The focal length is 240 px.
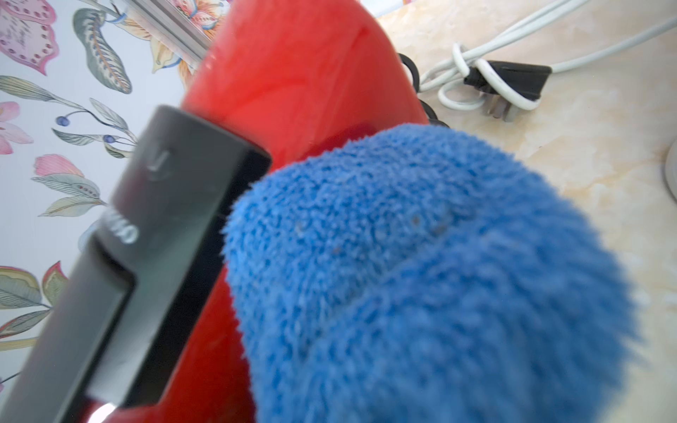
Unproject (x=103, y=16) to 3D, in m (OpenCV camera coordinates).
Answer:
(-0.342, -0.263, 0.349)

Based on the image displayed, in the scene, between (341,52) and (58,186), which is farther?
(58,186)

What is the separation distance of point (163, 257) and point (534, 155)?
0.806 ft

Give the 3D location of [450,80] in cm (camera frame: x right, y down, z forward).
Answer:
(10.3, -10.5, 21.3)

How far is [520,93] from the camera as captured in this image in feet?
0.580

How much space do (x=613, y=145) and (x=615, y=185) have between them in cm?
2.9

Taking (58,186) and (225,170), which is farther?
(58,186)

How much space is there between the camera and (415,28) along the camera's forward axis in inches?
11.70

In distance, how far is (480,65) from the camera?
18.0cm

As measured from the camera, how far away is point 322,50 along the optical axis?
61 mm

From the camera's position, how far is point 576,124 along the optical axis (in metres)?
0.182

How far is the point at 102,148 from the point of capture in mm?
350

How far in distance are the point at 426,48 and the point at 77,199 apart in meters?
0.497

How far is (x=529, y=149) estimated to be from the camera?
0.633 ft

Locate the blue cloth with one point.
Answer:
(421, 274)

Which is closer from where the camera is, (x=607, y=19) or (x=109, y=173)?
(x=607, y=19)

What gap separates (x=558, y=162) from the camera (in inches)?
7.11

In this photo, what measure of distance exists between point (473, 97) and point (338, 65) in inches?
8.17
